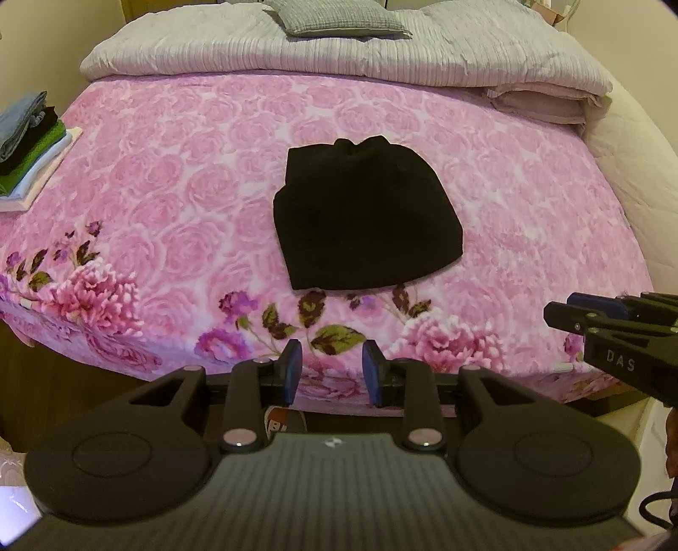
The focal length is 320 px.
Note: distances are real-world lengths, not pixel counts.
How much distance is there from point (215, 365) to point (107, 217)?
394 millimetres

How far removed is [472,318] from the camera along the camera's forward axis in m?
0.491

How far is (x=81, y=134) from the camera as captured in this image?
25.48 inches

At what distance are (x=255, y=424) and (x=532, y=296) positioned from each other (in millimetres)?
597

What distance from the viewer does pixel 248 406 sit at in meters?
0.075

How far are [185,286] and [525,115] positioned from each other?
110.8cm

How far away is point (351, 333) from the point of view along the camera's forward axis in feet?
1.549

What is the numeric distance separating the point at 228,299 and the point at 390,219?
29.7 centimetres

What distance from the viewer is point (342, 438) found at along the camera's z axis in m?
0.063

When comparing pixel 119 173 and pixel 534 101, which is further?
pixel 534 101

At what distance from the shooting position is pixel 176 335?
0.448 meters

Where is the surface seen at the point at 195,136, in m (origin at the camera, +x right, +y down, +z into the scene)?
(-0.340, -0.339, 0.659)

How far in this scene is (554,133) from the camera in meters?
0.815

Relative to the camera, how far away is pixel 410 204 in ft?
1.727

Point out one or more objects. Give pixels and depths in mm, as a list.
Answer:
- grey-white duvet (339, 55): 757 mm
- black garment (365, 216): 529 mm
- pink floral bed cover (170, 178): 592 mm

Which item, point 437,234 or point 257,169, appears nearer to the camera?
point 437,234

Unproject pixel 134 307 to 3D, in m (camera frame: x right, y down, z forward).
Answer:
(-0.339, 0.051, 0.454)

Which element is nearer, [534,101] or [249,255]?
[249,255]
